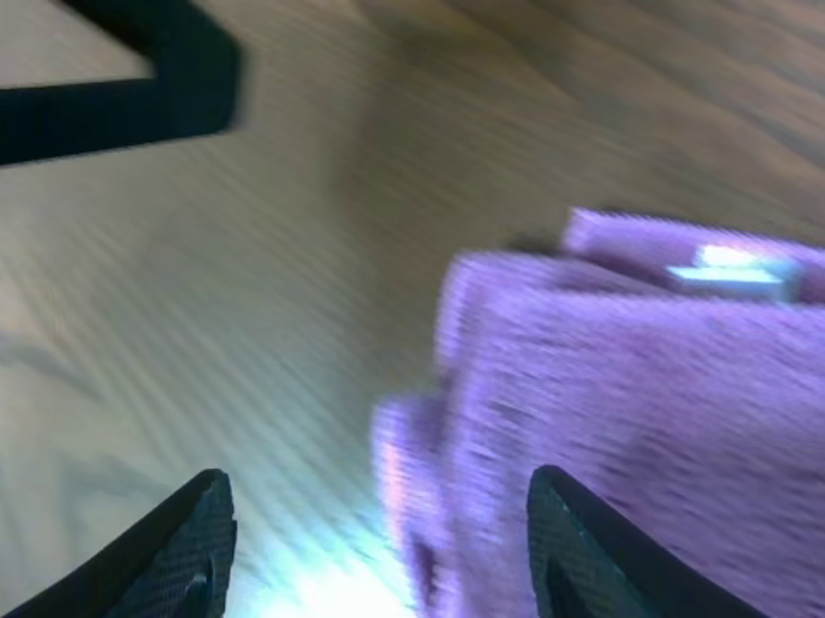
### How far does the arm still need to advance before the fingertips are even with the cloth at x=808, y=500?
Approx. 2.0 cm.

